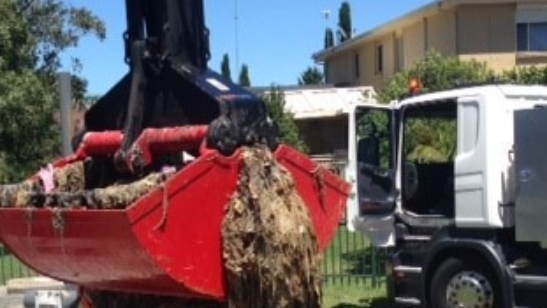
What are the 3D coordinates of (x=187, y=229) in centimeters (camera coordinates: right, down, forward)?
(-28, 25, 343)

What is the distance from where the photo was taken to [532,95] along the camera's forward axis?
1223 centimetres

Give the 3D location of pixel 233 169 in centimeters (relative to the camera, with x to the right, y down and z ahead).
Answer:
(-14, 5, 360)

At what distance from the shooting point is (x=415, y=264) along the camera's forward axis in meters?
12.8

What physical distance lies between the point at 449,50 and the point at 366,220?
20006 millimetres

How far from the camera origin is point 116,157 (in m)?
4.17

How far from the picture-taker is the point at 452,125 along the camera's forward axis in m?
15.8

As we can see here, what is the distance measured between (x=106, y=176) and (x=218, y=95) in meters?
0.85

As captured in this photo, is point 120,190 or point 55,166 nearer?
point 120,190

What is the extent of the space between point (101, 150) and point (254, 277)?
118 cm

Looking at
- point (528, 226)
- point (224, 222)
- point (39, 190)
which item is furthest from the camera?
point (528, 226)

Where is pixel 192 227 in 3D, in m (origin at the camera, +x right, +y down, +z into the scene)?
(-0.26, 0.24, 3.45)

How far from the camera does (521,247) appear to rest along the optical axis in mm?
11857

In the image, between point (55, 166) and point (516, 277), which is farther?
point (516, 277)

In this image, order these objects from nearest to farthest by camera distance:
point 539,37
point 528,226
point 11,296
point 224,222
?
point 224,222 < point 528,226 < point 11,296 < point 539,37

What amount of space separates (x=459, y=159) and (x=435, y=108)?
2.61 feet

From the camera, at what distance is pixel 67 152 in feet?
18.4

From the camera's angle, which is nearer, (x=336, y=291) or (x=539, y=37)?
(x=336, y=291)

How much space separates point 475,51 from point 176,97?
2823 centimetres

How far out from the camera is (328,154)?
120 feet

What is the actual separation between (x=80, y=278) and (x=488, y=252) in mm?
8542

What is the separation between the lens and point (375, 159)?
13.0m

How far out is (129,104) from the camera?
13.9 ft
